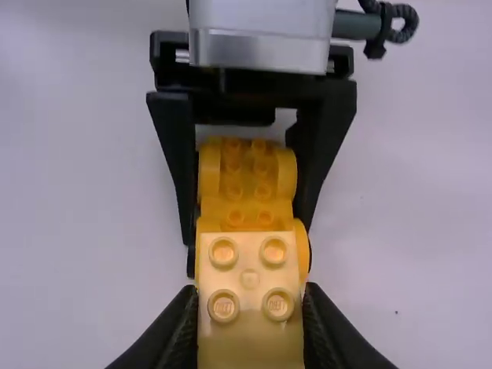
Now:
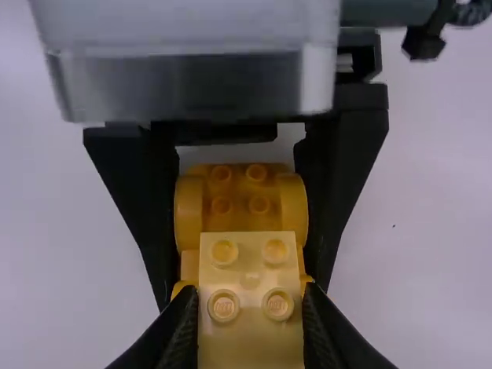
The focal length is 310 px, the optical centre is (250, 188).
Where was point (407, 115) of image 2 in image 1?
[376, 118]
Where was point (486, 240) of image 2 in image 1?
[430, 213]
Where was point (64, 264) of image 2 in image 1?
[97, 212]
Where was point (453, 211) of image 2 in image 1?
[407, 191]
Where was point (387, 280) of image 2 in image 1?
[355, 238]
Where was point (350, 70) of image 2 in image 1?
[332, 71]
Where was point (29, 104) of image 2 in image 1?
[63, 86]
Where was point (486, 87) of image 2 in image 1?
[438, 101]
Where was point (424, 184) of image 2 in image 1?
[386, 170]
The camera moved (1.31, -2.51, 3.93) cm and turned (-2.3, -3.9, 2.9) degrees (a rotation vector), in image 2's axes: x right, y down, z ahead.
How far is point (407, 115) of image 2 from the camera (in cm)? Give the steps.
Match in image 1: (376, 118)
Lens distortion: small
Without the rotation = (376, 118) rotated by (2.3, 3.9, -2.9) degrees = (399, 95)
Parallax in y = 95 - 115 = -20 px
Pixels from centre = 95 - 188 = -93 px
Depth = (focal length * move down - pixels from centre * move ahead) / parallax = (310 * (-2.51) - (-93) * 3.93) / (-20) = (-778.1 - (-365.49)) / (-20) = -412.61 / (-20) = 20.6 cm
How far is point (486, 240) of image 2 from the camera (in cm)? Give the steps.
Match in image 1: (430, 213)
Lens distortion: small
Without the rotation = (430, 213) rotated by (2.3, 3.9, -2.9) degrees = (460, 191)
Parallax in y = 191 - 240 = -49 px
Pixels from centre = 191 - 188 = 3 px
Depth = (focal length * move down - pixels from centre * move ahead) / parallax = (310 * (-2.51) - 3 * 3.93) / (-49) = (-778.1 - 11.79) / (-49) = -789.89 / (-49) = 16.1 cm
